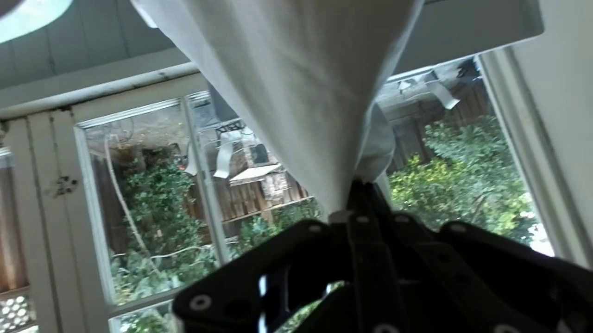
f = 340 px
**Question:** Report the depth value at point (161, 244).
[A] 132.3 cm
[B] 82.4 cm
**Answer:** [B] 82.4 cm

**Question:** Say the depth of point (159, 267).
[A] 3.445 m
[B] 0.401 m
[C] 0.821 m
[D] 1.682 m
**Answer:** [C] 0.821 m

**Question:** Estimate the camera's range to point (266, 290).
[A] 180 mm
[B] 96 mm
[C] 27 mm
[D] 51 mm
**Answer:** [B] 96 mm

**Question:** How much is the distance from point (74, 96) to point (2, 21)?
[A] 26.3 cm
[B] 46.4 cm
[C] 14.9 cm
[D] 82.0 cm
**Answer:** [A] 26.3 cm

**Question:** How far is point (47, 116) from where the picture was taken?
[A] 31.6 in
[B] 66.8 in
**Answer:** [A] 31.6 in

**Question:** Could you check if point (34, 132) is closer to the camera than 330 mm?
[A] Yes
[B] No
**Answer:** [B] No

